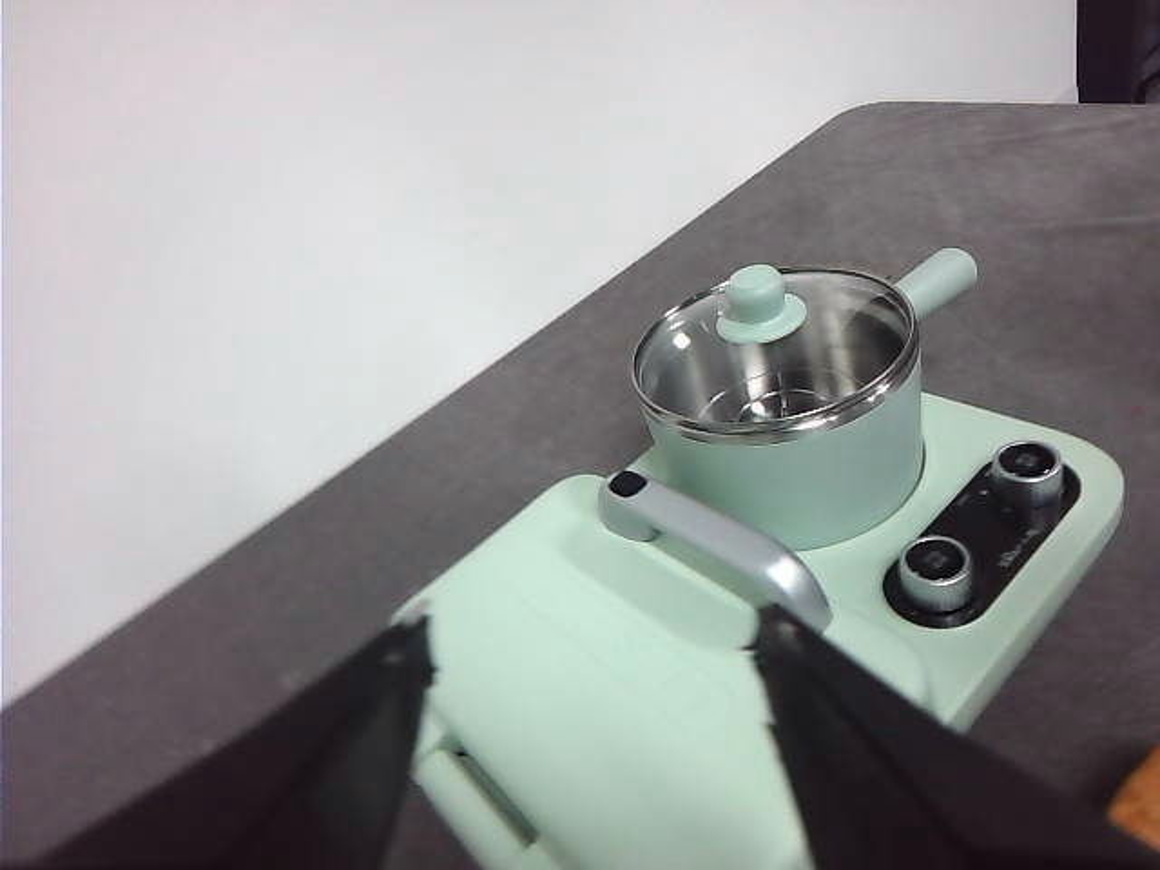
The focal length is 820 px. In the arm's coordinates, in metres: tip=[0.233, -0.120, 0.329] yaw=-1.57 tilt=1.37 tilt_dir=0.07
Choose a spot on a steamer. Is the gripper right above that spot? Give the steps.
Steamer: pixel (798, 483)
Where the gripper would land: below the image
Error right in the image ≈ 0.046 m
Error up in the image ≈ 0.255 m
Image right, in the arm's axes = (cos(yaw), sin(yaw)) = (cos(-1.57), sin(-1.57)) = (0.001, -1.000)
Image up, in the arm's axes = (-sin(yaw), cos(yaw)) = (1.000, 0.001)
Move = error right × image right + error up × image up = 0.046 × (0.001, -1.000) + 0.255 × (1.000, 0.001) = (0.255, -0.046) m
New position = tip + move = (0.233, -0.120) + (0.255, -0.046) = (0.488, -0.166) m
Distance to move = √(0.255² + (-0.046)²) = 0.259 m
Lined up (within 0.02 m)? 0.259 ≥ 0.02, so no
